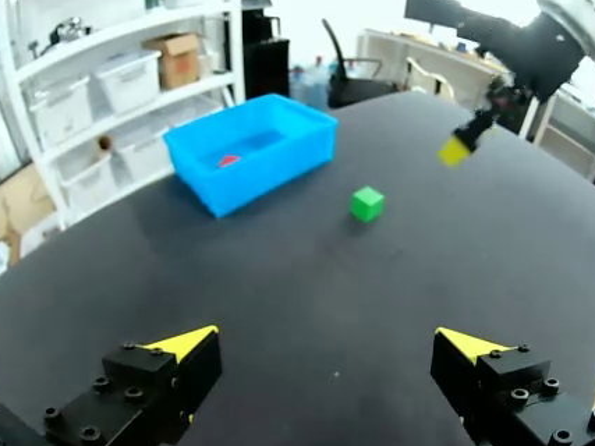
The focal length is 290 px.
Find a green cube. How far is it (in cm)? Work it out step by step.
Position in the image: (368, 205)
Edge pixels: (353, 217), (378, 192)
Apparent size = √((378 − 353)² + (217 − 192)²) = 35 px
Real size ≈ 4.6 cm
Distance = focal length × real size / apparent size = 290 × 4.6 / 35 = 38.1 cm
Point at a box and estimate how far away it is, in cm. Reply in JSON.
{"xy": [264, 162], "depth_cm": 37.5}
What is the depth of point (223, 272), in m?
0.310
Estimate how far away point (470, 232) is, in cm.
38.3
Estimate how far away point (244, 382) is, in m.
0.226
